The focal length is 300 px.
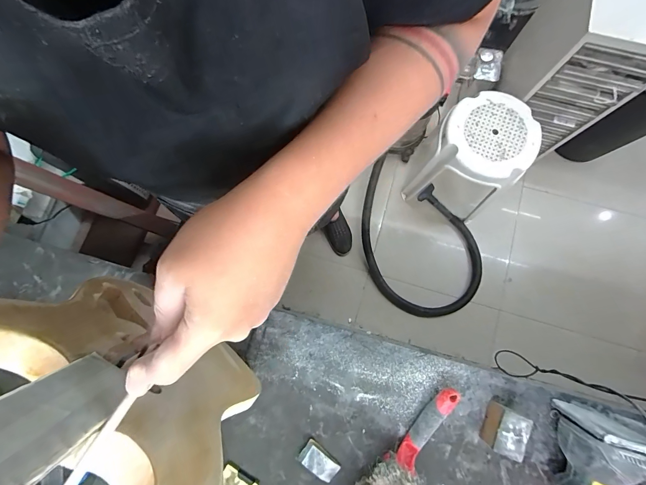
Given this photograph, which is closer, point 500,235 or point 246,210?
point 246,210

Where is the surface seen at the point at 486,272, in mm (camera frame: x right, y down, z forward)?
(758, 140, 1411)

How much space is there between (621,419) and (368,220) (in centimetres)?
94.3

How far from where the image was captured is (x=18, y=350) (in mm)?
269

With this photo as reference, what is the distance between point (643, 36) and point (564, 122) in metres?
0.30

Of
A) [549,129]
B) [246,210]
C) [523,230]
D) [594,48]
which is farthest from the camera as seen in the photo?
[523,230]

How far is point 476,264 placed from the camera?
1364 millimetres

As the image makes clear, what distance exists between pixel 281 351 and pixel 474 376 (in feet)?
1.25

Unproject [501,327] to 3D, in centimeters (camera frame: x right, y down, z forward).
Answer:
(78.4, 37.3, 133.4)

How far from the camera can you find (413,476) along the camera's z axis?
20.02 inches

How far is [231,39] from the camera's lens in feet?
0.59

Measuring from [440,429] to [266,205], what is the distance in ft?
1.96

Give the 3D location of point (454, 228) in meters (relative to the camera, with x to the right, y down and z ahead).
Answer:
(0.606, -0.064, 1.401)

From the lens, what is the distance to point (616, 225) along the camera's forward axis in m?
1.39

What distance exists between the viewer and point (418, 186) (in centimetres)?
128.3

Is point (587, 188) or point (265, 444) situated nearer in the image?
point (265, 444)

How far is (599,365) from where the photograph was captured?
1207mm

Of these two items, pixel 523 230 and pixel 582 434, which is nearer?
pixel 582 434

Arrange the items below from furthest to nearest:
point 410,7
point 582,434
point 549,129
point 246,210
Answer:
point 549,129
point 582,434
point 410,7
point 246,210

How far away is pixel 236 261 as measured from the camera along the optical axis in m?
0.19

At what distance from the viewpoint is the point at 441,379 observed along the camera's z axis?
0.60m

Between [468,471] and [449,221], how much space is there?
3.394 feet

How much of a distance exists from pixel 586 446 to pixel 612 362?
1001mm
